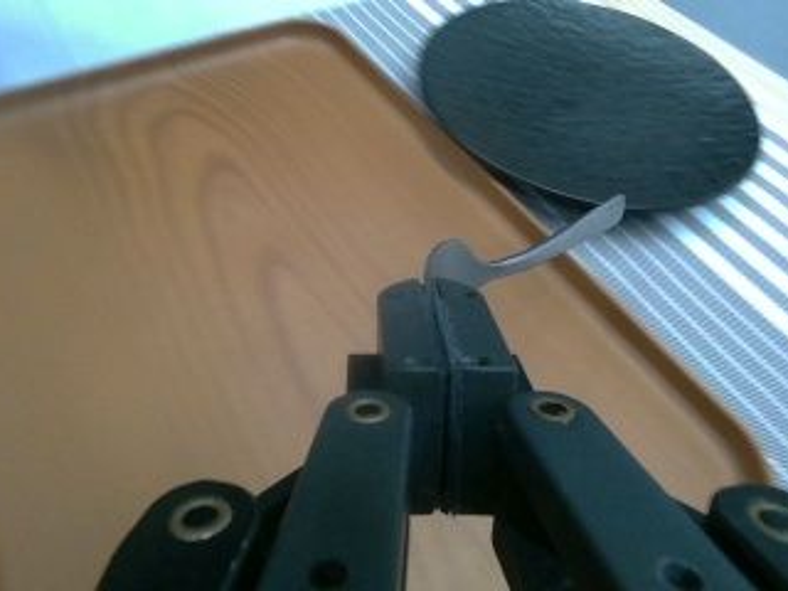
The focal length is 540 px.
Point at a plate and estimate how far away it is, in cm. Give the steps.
Pixel: (592, 99)
Opposite edges: (419, 74), (761, 132)
Span in the image = √((761 - 419)² + (132 - 74)²) = 347 px
Actual span ≈ 21.1 cm
Distance = focal length · actual span / span in the image = 540 · 21.1 / 347 = 32.8 cm
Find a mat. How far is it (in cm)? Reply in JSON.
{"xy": [720, 284], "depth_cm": 27.1}
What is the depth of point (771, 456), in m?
0.222
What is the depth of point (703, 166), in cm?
30.5
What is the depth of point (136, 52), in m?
0.346
